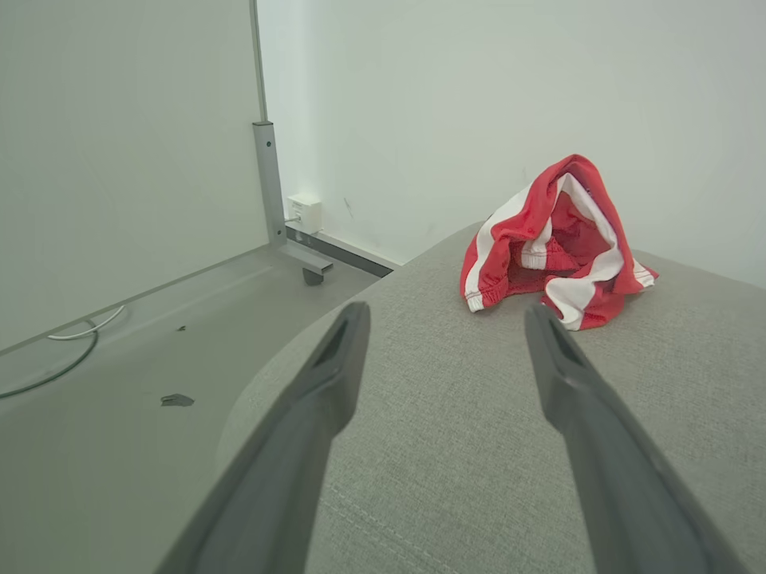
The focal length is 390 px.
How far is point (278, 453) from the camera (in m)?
0.066
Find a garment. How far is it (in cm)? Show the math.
Pixel: (547, 245)
Opposite edges: (504, 204), (604, 324)
Span in the image = sqrt((604 - 504)^2 + (324 - 204)^2) = 156 px
Real span ≈ 13.8 cm
Depth = focal length * real span / span in the image = 390 * 13.8 / 156 = 34.5 cm
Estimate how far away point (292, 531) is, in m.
0.063
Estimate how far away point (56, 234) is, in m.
0.608
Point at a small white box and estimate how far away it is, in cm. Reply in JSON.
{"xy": [306, 206], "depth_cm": 103.0}
